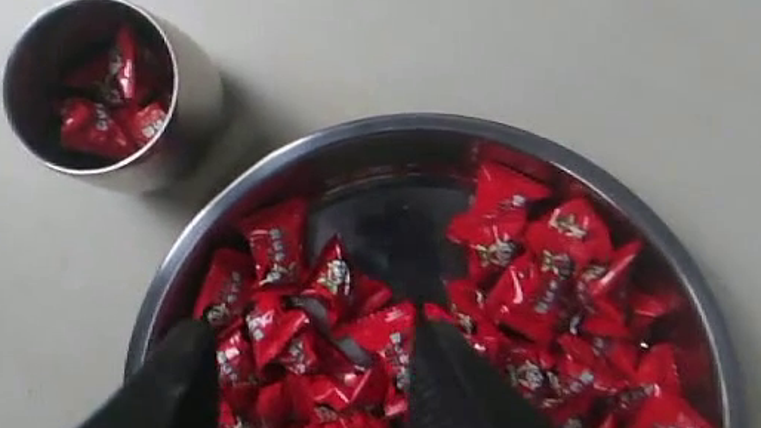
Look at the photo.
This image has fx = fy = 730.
Q: For the candies at (x=529, y=282), what's the left/right correction for the gripper?
A. right: 8.3 centimetres
B. left: 8.3 centimetres
A: A
Q: Determine whether the cup at (x=191, y=91) is within 10 centimetres of the end-effector fingertips.
A. Yes
B. No
A: B
Q: How far to go forward till I'm level with the bowl at (x=440, y=128)?
A. 16.9 centimetres
B. 3.2 centimetres
C. 5.6 centimetres
D. 9.7 centimetres
A: A
Q: How far is the bowl at (x=440, y=128) displaced sideways from the gripper fingers?
A. right: 4.9 centimetres
B. left: 4.9 centimetres
A: A
